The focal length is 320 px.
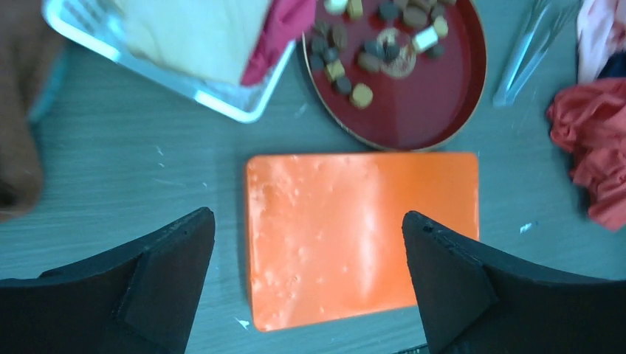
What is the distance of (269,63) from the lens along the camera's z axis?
0.35m

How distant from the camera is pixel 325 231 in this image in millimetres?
374

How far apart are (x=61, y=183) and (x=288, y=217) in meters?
0.26

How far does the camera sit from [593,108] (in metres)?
0.50

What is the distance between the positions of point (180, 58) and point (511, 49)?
0.54 meters

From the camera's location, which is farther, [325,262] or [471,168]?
[471,168]

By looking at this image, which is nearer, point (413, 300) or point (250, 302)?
point (250, 302)

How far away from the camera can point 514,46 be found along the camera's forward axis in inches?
21.45

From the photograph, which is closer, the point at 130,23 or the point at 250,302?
the point at 130,23

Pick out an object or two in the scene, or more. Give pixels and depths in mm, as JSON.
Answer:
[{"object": "chocolate", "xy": [372, 44], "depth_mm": 444}, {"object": "box", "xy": [361, 236], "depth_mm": 387}]

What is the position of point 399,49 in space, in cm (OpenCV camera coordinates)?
(12.4, -18.8, 45.9)

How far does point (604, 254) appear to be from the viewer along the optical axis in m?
0.62

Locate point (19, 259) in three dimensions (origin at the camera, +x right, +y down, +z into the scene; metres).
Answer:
(-0.319, 0.087, 0.343)

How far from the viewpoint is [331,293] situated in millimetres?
377

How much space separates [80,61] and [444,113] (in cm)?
49.4

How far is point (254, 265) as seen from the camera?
0.35 meters

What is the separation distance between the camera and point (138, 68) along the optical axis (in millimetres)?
305

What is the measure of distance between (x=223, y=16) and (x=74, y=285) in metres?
0.32
